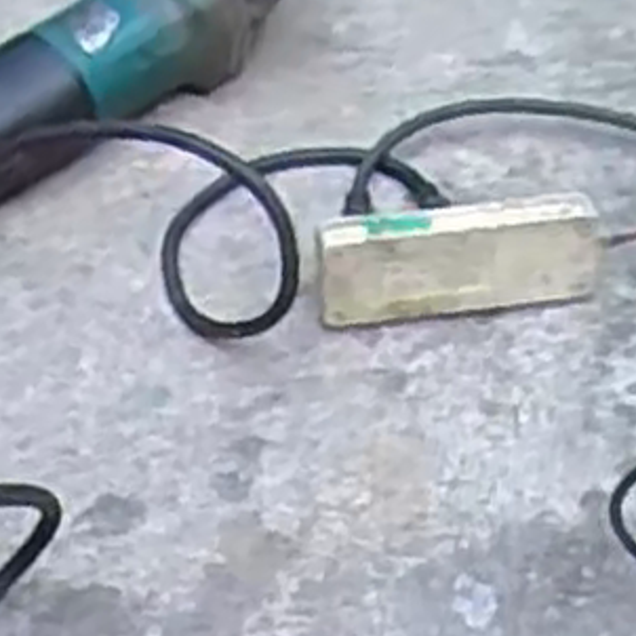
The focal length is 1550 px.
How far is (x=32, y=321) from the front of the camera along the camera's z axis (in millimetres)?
735

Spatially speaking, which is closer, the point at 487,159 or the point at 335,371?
the point at 335,371

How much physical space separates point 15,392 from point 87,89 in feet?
0.539

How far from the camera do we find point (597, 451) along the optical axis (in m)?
0.707

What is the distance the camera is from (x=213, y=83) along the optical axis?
0.824 metres

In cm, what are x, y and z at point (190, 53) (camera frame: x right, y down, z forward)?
(-6.6, -13.7, 80.8)

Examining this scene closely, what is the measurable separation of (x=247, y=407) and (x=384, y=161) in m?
0.169

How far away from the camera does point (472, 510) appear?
67.3 centimetres

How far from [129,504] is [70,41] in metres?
0.250

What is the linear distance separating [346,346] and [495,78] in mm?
217

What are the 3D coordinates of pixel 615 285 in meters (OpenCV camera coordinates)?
(0.146, -0.016, 0.757)

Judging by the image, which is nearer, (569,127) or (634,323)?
(634,323)

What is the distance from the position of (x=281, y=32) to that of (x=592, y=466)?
0.324 metres

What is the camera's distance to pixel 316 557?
0.655 m

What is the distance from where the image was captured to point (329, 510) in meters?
0.670

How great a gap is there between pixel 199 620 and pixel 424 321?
189mm

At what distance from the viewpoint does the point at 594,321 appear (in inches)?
29.51

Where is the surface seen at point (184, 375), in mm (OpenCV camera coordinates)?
(-61, 26, 713)

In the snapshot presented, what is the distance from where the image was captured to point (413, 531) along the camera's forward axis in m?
0.665

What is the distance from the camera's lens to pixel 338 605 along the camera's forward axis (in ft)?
2.102

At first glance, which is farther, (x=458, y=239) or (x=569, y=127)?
(x=569, y=127)
